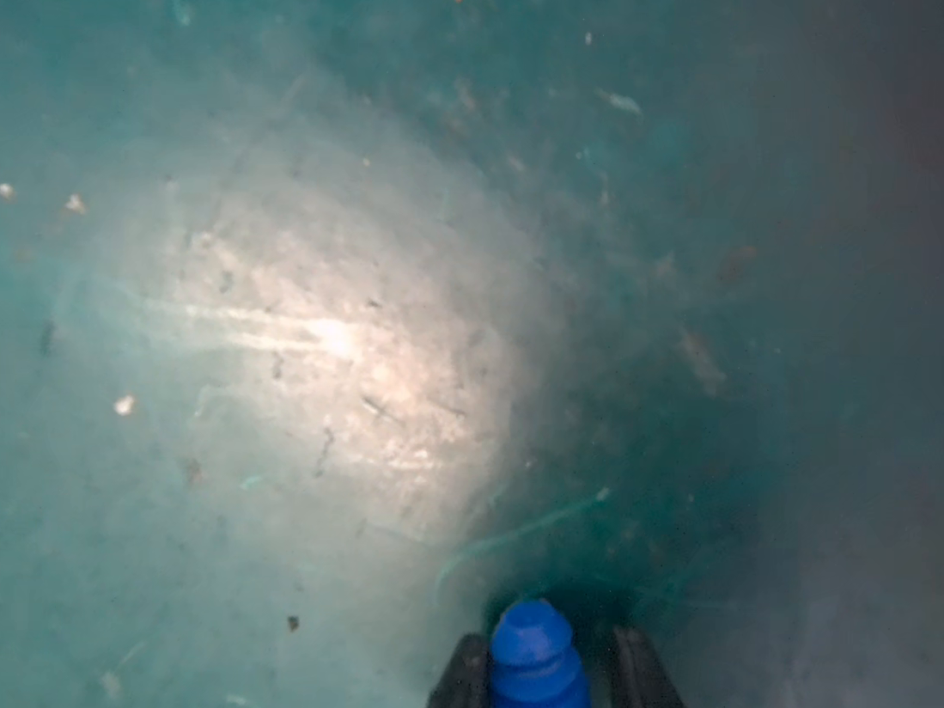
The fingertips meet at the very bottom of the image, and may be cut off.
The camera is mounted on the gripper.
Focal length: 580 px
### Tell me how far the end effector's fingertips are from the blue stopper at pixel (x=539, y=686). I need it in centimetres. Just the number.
1.1

